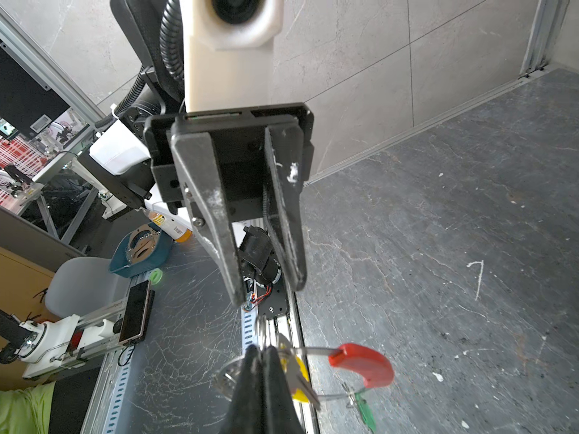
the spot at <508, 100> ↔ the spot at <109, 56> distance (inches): 35.9
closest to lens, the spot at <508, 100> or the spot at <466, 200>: spot at <466, 200>
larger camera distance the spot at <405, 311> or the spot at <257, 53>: spot at <405, 311>
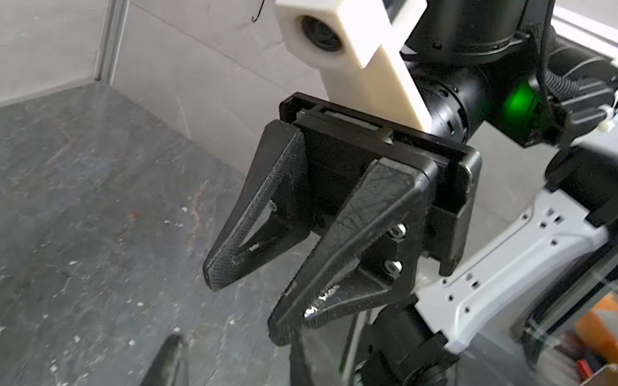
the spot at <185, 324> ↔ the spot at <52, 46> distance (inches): 23.1
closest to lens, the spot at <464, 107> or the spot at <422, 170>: spot at <422, 170>
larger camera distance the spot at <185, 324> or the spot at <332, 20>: spot at <185, 324>
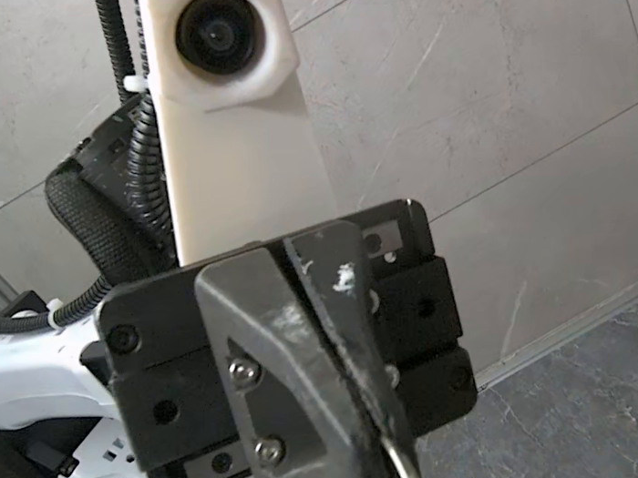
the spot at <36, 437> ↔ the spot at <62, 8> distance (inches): 14.2
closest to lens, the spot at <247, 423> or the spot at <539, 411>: spot at <247, 423>
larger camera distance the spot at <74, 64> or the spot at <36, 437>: spot at <74, 64>
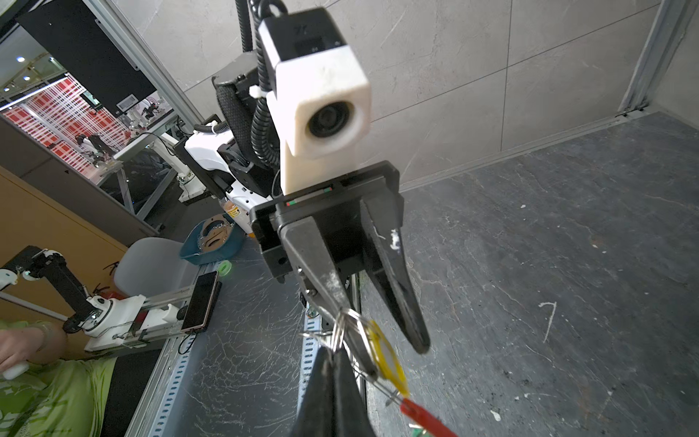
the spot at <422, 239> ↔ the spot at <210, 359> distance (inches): 23.0
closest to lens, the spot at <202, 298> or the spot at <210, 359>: spot at <210, 359>
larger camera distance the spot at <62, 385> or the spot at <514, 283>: spot at <62, 385>
